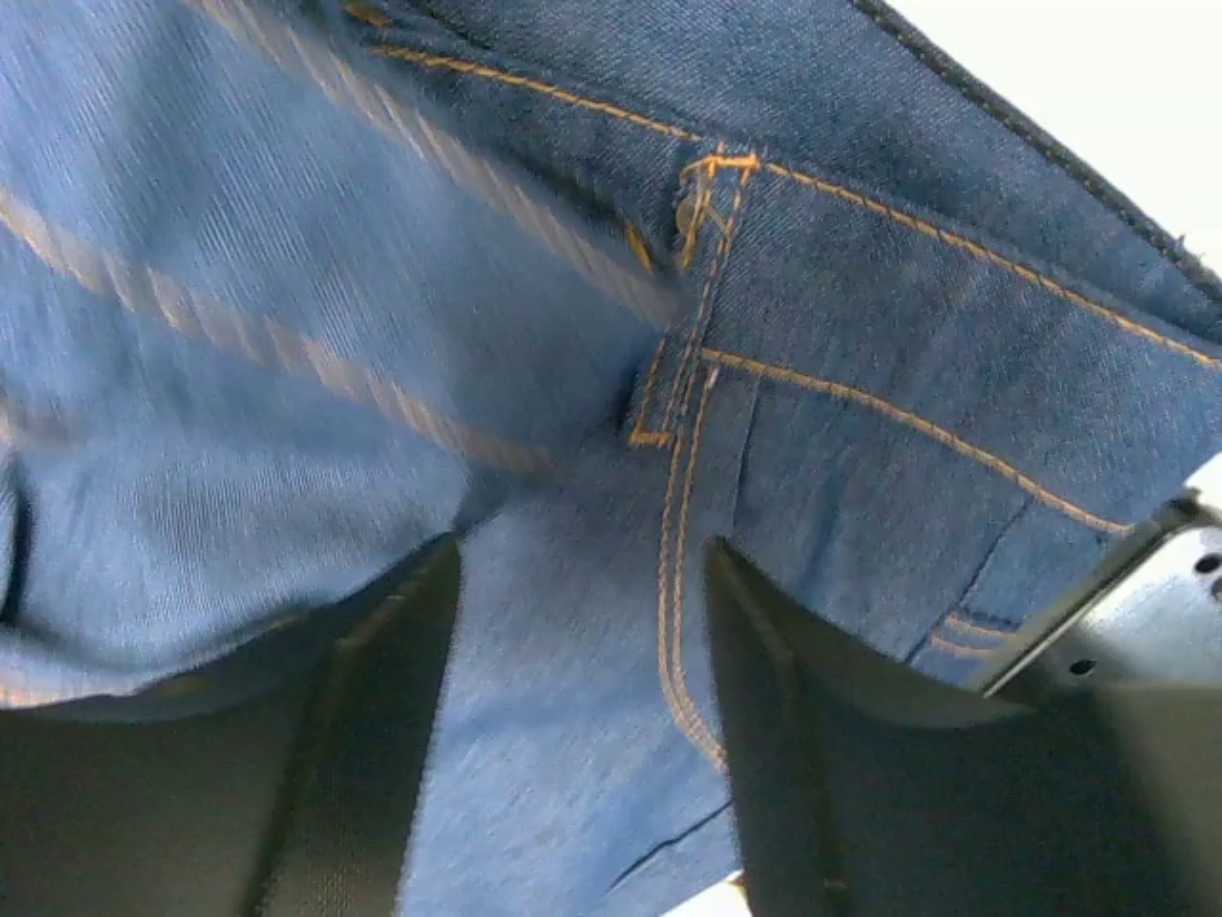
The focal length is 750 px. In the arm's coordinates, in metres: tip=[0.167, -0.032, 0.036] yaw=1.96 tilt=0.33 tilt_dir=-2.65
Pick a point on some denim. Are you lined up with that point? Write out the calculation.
Denim: pixel (346, 272)
Going straight down, the gripper lands at: (587, 491)
Offset right in the image ~ -0.042 m
Offset up in the image ~ 0.053 m
Image right, in the arm's axes = (cos(yaw), sin(yaw)) = (cos(1.96), sin(1.96)) = (-0.379, 0.925)
Image up, in the arm's axes = (-sin(yaw), cos(yaw)) = (-0.925, -0.379)
Move = offset right * image right + offset up * image up = -0.042 * (-0.379, 0.925) + 0.053 * (-0.925, -0.379) = (-0.033, -0.059) m
New position = tip + move = (0.167, -0.032) + (-0.033, -0.059) = (0.134, -0.091) m
Distance to move = sqrt((-0.033)**2 + (-0.059)**2) = 0.068 m
Lined up (within 0.02 m)? 0.068 >= 0.02, so no
